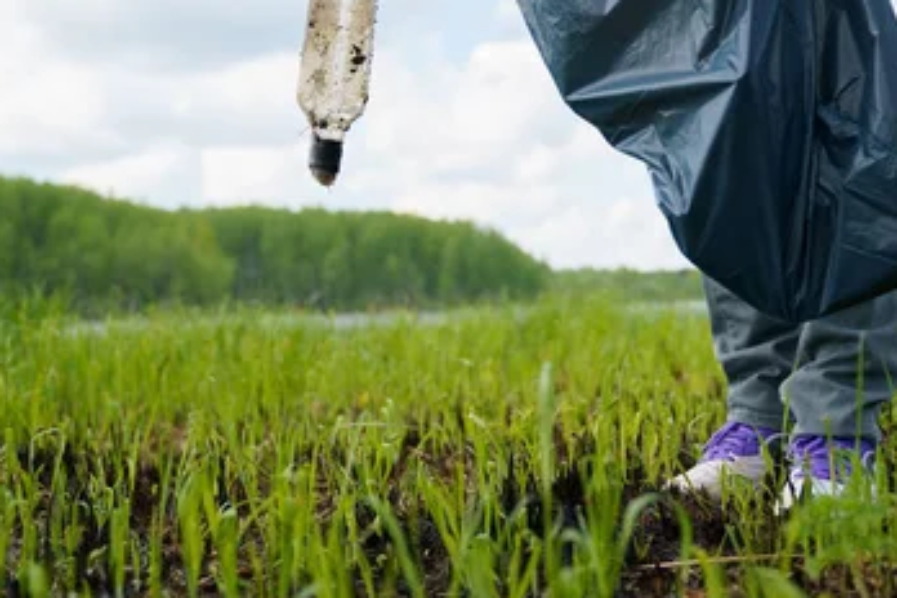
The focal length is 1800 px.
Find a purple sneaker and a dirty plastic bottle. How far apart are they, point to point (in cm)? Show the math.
Purple sneaker: pixel (728, 460), depth ≈ 181.9 cm
Dirty plastic bottle: pixel (338, 55), depth ≈ 184.5 cm
Gap in the image plane ≈ 57.2 cm
Depth gap = 184.5 - 181.9 = 2.6 cm
Total distance = √(gap in the image plane² + depth gap²) = √(57.2² + 2.6²) = 57.3 cm
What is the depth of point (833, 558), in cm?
137.7
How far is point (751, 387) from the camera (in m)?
1.913
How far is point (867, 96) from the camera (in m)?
1.586
